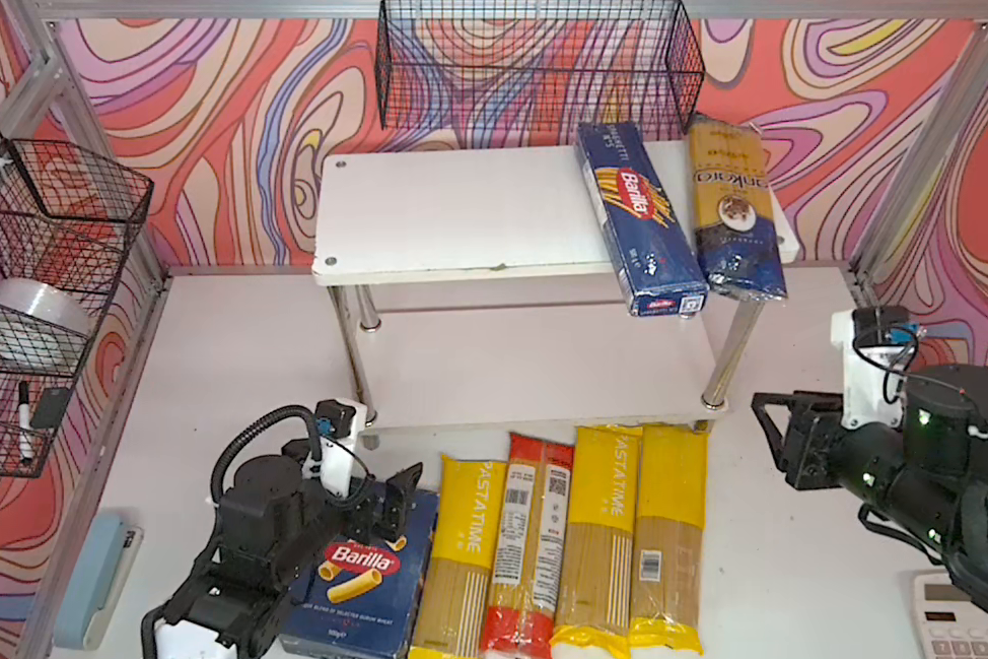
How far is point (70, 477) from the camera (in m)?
1.02
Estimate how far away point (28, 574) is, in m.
0.93
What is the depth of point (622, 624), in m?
0.84
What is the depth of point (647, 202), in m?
0.76
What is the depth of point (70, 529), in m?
0.99
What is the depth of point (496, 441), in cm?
102.8
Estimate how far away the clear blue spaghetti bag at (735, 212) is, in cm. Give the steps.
Opposite edges: (696, 217), (774, 206)
Real span: about 8.6 cm
Span in pixels = sqrt((774 - 696)^2 + (217 - 206)^2) = 79 px
Focal length: about 740 px
Depth = focal length * real span / span in pixels = 740 * 8.6 / 79 = 80.6 cm
